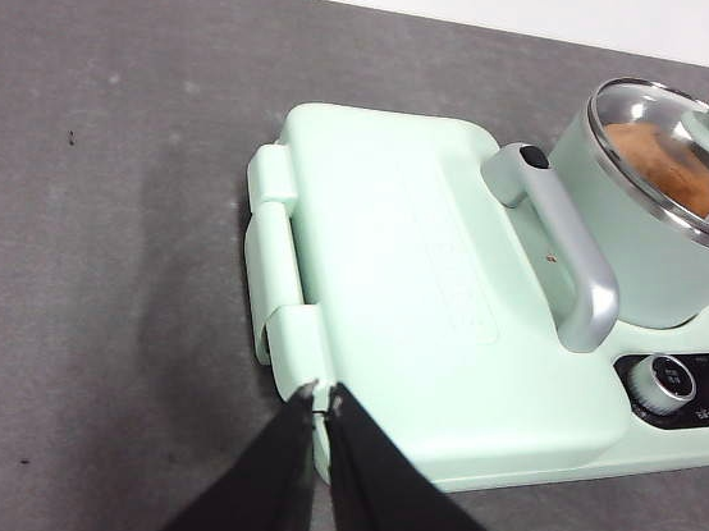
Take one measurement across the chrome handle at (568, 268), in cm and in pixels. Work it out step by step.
Actual size ~ 13.5 cm
Opposite edges: (510, 145), (602, 339)
Size in the image = sqrt((602 - 510)**2 + (339 - 145)**2) = 215 px
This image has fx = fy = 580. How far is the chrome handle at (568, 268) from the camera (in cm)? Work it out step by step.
Distance = focal length * actual size / size in the image = 580 * 13.5 / 215 = 36.4 cm
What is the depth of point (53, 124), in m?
0.445
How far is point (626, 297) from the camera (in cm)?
38.9
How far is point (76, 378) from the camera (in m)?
0.330
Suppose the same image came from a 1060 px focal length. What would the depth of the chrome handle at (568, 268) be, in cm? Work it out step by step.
Distance = focal length * actual size / size in the image = 1060 * 13.5 / 215 = 66.6 cm
